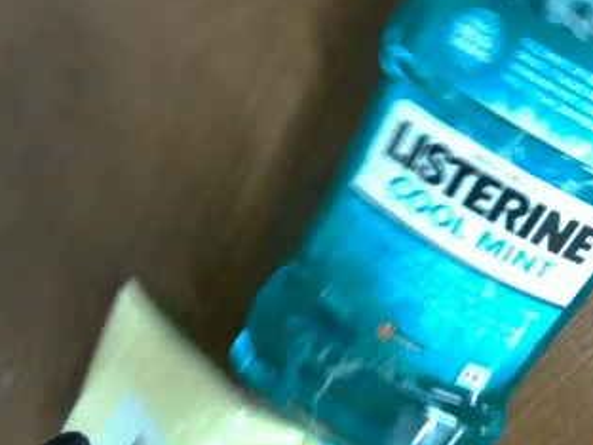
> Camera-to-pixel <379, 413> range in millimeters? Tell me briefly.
Pixel <379, 413> is at a depth of 159 mm.
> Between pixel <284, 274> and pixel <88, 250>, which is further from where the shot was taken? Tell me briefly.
Of pixel <88, 250> and pixel <284, 274>, the one sitting further away is pixel <88, 250>.
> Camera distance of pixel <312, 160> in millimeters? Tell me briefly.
The depth of pixel <312, 160> is 184 mm.
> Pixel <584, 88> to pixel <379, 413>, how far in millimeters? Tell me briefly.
The distance separating pixel <584, 88> and pixel <379, 413> is roughly 94 mm.
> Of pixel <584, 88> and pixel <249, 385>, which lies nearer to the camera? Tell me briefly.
Of pixel <584, 88> and pixel <249, 385>, nearest the camera position is pixel <584, 88>.
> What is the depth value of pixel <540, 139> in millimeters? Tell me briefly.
The z-distance from the camera to pixel <540, 139> is 123 mm.
